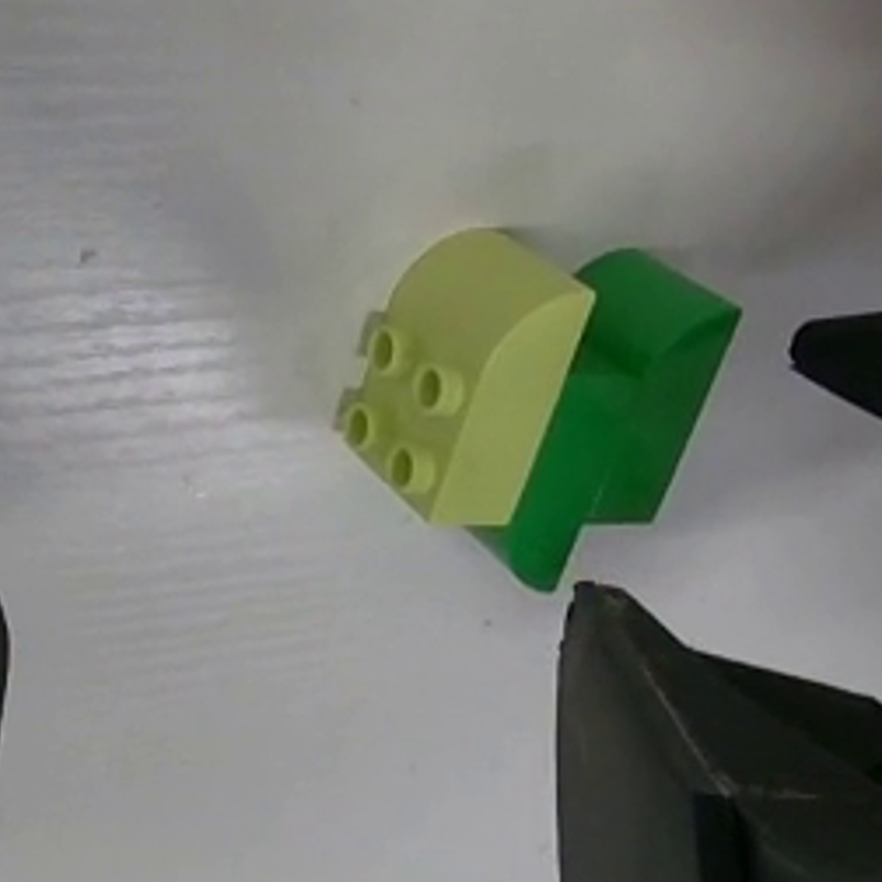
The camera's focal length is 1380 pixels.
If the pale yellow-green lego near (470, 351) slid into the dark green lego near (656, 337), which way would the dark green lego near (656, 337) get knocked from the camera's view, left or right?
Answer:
right
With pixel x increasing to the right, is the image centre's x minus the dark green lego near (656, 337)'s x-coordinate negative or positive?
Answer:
negative
